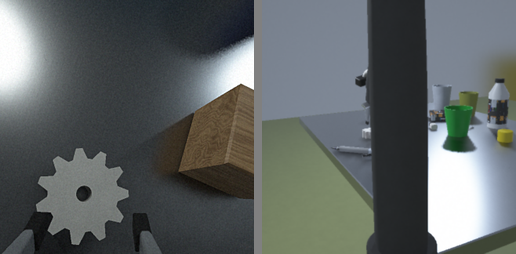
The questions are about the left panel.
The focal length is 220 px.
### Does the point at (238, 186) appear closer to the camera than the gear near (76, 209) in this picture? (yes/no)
No.

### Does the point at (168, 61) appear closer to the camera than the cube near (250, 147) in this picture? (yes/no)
No.

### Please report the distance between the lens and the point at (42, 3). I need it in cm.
About 18.7 centimeters.

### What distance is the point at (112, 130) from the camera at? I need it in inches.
About 6.8 inches.

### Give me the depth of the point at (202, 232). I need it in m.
About 0.171 meters.

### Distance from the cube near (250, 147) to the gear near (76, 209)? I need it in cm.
About 10.8 centimeters.

